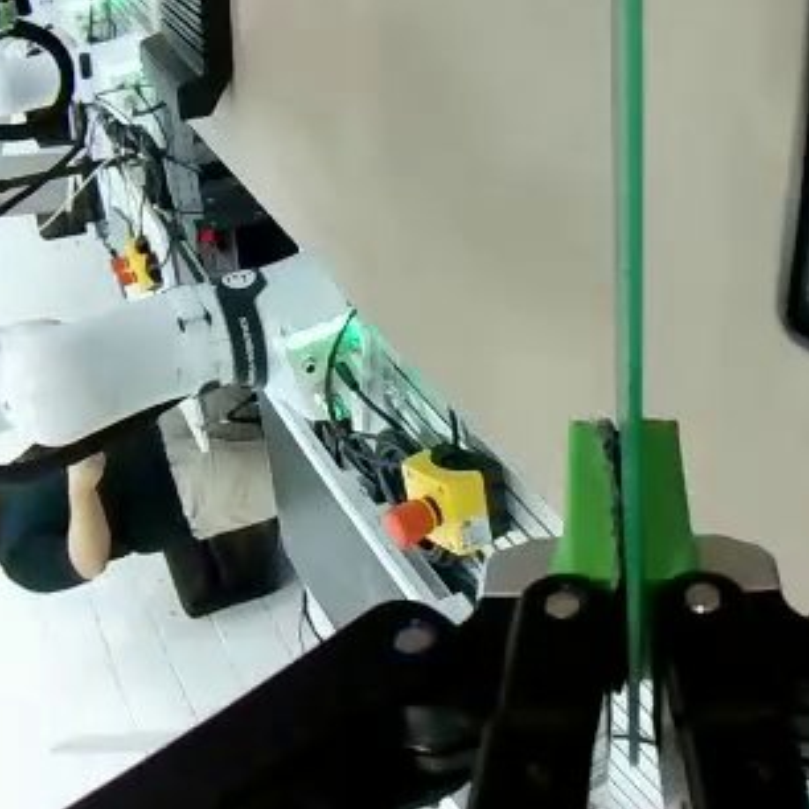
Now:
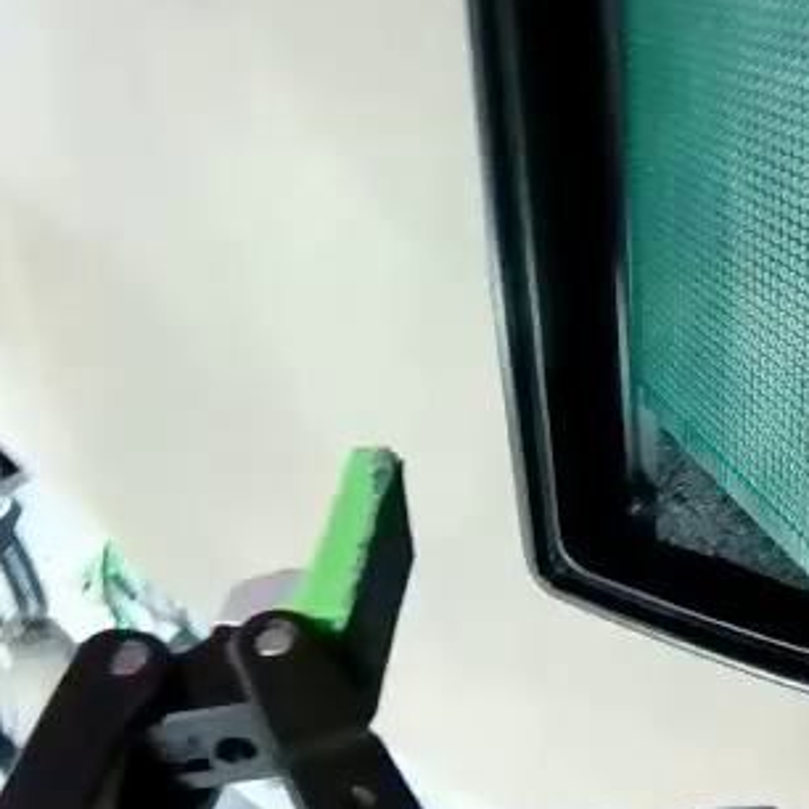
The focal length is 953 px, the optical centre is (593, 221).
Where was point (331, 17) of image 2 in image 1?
out of view
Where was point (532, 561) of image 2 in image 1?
[786, 303]
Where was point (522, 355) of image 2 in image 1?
out of view
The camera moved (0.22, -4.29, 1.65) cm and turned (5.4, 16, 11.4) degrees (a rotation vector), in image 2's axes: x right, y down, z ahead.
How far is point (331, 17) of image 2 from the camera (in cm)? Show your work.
In image 1: out of view, so can't triangulate
Depth ≈ 25.6 cm
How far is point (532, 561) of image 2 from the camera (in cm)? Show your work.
In image 1: (786, 303)
Lens distortion: too large to triangulate
Depth ≈ 22.0 cm
